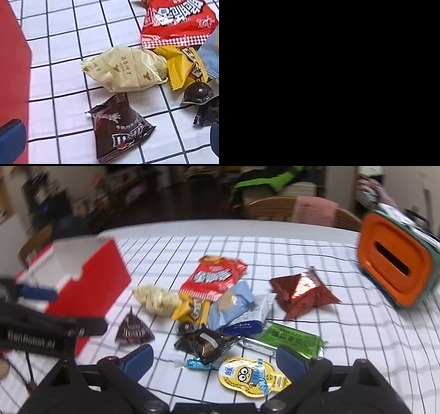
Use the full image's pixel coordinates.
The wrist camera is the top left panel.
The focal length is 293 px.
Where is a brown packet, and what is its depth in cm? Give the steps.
Position in the image: (120, 131)
Opposite edges: (102, 103), (130, 150)
Size in the image = sqrt((130 - 102)^2 + (150 - 103)^2) = 55 px
Real size: about 4.9 cm
Distance = focal length * real size / size in the image = 293 * 4.9 / 55 = 26.1 cm
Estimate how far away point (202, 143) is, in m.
0.259
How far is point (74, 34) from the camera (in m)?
0.367
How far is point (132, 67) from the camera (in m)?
0.268
